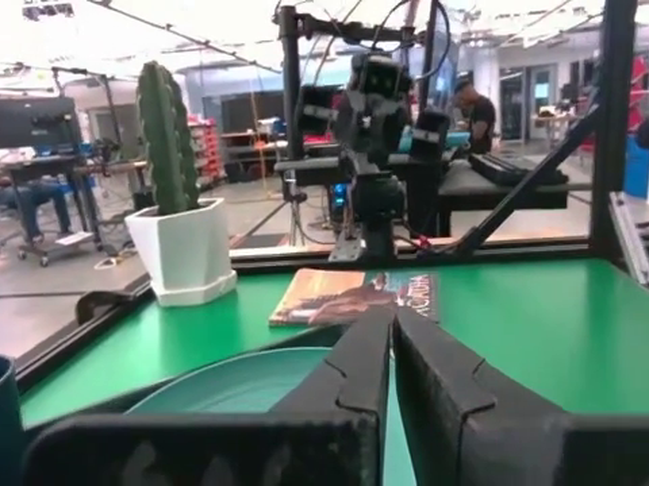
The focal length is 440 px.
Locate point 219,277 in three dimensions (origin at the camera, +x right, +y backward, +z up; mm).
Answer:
(-163, -695, -54)

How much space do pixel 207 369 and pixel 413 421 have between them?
354 millimetres

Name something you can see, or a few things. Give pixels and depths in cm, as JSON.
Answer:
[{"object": "plate", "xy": [238, 378], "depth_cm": 41.1}]

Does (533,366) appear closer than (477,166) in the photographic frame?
Yes

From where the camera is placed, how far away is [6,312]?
324.8 centimetres

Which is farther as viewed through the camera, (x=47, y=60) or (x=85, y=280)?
(x=47, y=60)

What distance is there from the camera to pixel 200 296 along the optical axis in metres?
0.666

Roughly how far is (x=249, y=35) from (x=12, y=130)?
2583 millimetres

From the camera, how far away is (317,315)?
1.887 feet

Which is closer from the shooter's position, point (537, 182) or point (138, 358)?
point (138, 358)

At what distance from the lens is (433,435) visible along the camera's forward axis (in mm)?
69

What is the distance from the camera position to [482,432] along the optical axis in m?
0.051

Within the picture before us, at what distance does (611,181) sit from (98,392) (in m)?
0.749

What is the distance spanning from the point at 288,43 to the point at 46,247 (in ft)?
14.728

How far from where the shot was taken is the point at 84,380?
0.488 metres

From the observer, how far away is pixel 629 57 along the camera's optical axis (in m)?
0.601

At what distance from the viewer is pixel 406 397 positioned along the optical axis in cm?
8.7

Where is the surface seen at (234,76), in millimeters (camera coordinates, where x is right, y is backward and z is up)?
(-1056, -5247, 1976)
